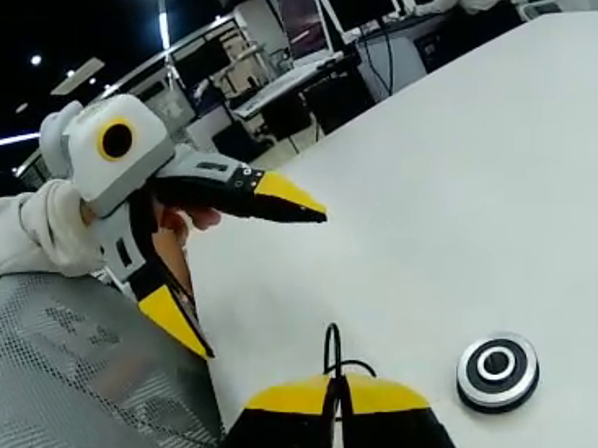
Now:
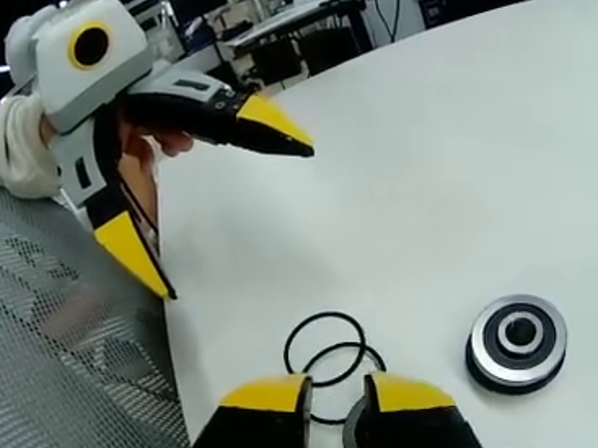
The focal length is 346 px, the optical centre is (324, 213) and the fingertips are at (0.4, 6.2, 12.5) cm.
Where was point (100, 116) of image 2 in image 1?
[134, 200]
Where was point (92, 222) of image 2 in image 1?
[135, 295]
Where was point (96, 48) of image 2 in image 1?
[122, 142]
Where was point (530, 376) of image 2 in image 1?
[505, 397]
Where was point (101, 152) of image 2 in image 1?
[138, 232]
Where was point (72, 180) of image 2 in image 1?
[115, 258]
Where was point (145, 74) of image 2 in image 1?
[169, 159]
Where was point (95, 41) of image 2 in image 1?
[120, 136]
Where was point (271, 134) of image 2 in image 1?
[286, 205]
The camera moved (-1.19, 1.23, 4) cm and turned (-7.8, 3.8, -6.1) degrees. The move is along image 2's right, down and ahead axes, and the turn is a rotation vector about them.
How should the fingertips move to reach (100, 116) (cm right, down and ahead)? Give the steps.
Match in image 1: (134, 200)
Lens distortion: too large to triangulate
Depth ~ 17.5 cm
Right of the camera ~ -13.9 cm
Down from the camera ~ -6.0 cm
From the fingertips = (right, down, depth) - fingertips = (-13.9, -6.0, 17.5) - (0.4, 6.2, 12.5) = (-14.3, -12.2, 5.0) cm
Would the fingertips close on that exact spot? no
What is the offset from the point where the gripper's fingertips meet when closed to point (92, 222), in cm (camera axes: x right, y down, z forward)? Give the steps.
Match in image 1: (135, 295)
Lens distortion: too large to triangulate
Depth ~ 13.9 cm
Right of the camera ~ -11.2 cm
Down from the camera ~ 0.4 cm
From the fingertips = (right, down, depth) - fingertips = (-11.2, 0.4, 13.9) - (0.4, 6.2, 12.5) = (-11.6, -5.8, 1.4) cm
Would the fingertips close on that exact spot? no
